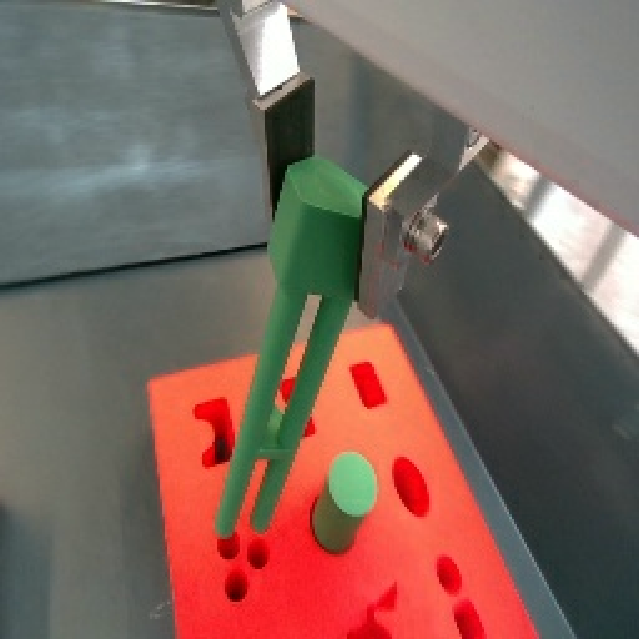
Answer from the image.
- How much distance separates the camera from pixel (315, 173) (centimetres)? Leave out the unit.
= 13.6
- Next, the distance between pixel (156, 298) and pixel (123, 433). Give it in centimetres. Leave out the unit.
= 12.1
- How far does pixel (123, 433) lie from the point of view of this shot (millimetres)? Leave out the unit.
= 335
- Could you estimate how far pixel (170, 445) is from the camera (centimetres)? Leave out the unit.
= 28.7
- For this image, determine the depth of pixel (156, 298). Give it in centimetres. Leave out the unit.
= 41.5
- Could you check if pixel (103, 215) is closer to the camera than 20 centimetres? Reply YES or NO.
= NO
